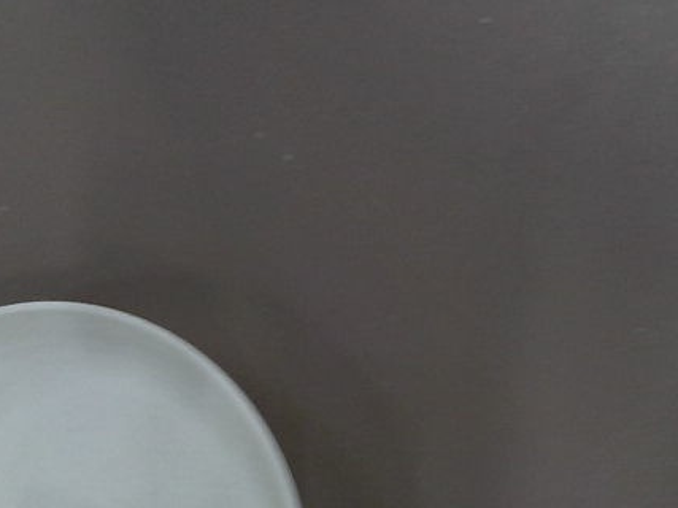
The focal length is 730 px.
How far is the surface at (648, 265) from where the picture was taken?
~0.270 meters
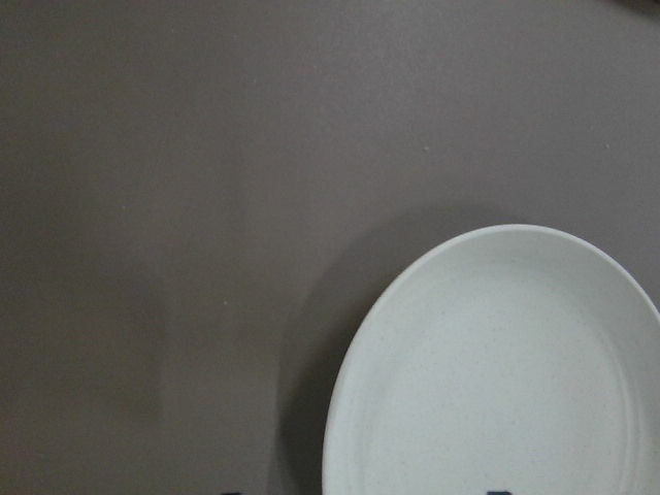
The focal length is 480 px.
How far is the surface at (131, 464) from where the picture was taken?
~0.190 meters
